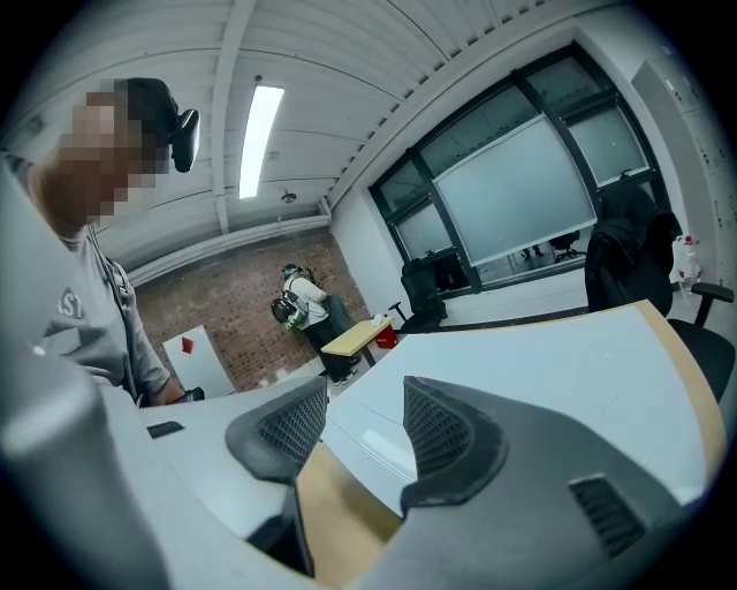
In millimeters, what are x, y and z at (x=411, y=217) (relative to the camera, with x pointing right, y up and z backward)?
(768, 1240, -2591)

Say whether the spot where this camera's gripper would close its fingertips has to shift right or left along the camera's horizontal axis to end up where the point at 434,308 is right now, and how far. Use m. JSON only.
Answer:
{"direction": "right", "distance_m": 0.982}

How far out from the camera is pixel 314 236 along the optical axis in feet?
11.12

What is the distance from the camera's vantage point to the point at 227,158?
1.28 m

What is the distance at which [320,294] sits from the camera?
7.265 ft

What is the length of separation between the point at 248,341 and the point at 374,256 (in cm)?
250.3

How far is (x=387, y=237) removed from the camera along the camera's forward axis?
9.196ft

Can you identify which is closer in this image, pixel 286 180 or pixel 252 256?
pixel 286 180

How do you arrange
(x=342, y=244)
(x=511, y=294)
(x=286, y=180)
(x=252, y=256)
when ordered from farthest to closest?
(x=342, y=244), (x=252, y=256), (x=286, y=180), (x=511, y=294)

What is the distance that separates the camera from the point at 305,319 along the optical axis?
7.257 ft

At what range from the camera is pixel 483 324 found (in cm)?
200.9

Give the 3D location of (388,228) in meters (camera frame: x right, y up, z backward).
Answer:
(0.431, 1.135, -2.859)

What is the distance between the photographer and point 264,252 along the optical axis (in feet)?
9.06

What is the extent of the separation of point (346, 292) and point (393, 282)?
1066 mm

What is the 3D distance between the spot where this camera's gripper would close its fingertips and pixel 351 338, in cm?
165.6

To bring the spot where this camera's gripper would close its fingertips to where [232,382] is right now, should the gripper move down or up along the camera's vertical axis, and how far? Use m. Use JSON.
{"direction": "down", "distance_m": 1.012}

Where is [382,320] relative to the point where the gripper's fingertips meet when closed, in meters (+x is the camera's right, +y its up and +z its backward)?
(0.204, -0.209, -1.637)

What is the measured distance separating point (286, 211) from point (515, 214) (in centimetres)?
361.1

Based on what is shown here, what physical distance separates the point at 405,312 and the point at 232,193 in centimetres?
316.8

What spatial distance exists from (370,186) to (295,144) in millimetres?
1542

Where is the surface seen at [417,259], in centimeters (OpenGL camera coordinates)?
(72.0, 47.0, -224.4)

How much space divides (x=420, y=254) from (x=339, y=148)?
200.0cm

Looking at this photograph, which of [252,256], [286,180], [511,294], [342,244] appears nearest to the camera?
[511,294]

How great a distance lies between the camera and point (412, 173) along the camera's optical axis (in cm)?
230.9

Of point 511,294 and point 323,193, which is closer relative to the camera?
point 511,294

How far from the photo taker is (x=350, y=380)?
236.8cm

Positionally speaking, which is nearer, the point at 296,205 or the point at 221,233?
the point at 221,233
